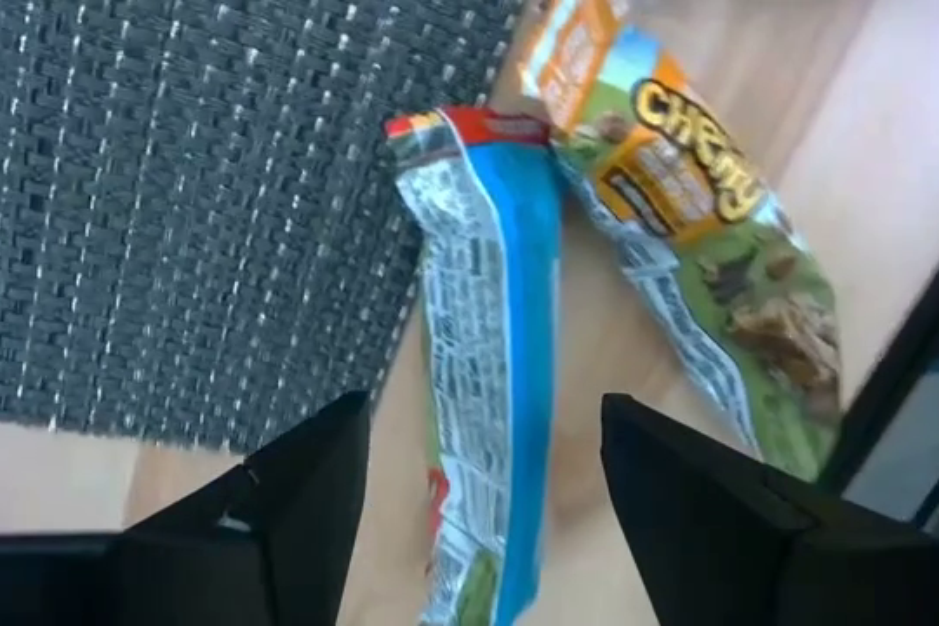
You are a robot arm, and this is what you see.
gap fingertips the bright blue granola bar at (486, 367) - 1.0 cm
